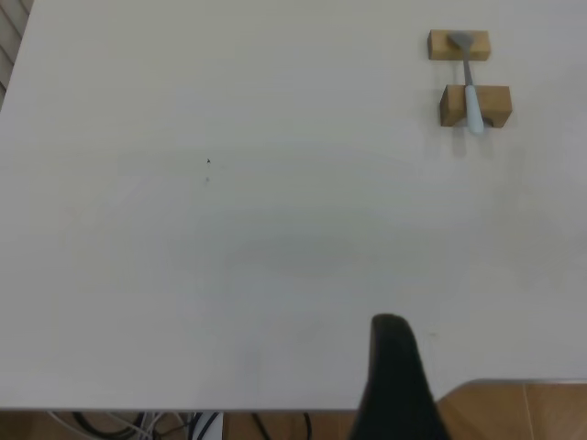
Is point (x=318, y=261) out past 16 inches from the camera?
yep
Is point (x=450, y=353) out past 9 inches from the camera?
yep
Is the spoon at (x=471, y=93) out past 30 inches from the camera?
nope
